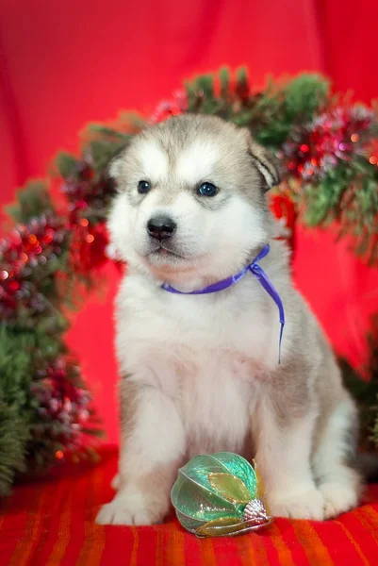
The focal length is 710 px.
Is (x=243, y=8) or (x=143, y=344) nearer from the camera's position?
(x=143, y=344)

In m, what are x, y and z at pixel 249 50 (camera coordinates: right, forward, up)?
(0.31, 3.65, 1.19)

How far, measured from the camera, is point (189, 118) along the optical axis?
2.36 metres

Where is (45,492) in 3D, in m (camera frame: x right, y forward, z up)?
(-0.51, 2.54, -0.75)

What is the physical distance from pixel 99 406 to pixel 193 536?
6.67ft

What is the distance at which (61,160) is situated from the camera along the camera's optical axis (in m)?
2.89

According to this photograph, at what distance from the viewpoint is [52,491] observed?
8.47 ft

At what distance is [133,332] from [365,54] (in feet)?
7.11

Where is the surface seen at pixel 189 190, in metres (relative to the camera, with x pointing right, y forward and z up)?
(0.00, 2.20, 0.29)

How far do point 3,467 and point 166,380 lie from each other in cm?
61

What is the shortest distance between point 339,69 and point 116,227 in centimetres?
197

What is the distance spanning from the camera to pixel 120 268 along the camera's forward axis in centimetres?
299

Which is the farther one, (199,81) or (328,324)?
(328,324)

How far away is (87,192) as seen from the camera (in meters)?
2.85

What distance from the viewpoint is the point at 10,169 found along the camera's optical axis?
3645 mm

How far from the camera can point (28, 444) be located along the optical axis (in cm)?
263

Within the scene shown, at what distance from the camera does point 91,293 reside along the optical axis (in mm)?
2998

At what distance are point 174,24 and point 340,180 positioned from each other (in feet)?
4.71

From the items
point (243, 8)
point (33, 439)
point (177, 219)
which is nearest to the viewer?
point (177, 219)

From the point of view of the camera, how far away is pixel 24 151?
3.67 m

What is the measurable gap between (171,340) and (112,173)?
2.24ft

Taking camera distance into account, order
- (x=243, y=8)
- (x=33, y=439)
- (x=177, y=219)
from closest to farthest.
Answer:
(x=177, y=219) → (x=33, y=439) → (x=243, y=8)
